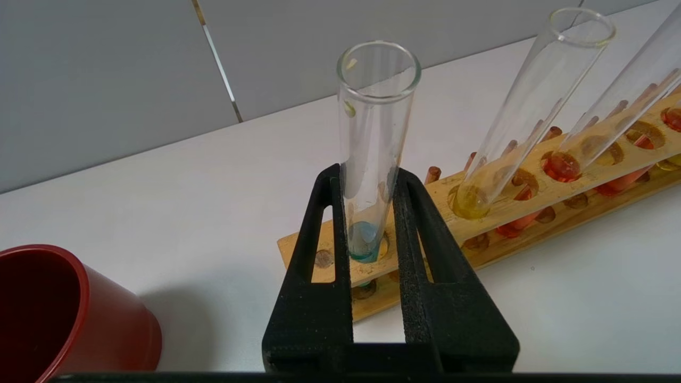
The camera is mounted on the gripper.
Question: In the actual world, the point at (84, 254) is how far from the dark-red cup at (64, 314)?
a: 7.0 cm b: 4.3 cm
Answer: a

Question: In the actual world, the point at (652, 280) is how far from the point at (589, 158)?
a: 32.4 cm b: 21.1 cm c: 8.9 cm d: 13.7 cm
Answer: d

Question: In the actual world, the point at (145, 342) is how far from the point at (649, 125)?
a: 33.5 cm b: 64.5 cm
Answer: a

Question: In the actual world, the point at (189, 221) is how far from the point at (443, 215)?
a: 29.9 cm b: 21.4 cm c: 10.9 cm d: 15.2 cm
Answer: b

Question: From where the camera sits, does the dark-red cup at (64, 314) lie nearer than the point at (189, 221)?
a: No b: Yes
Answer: b

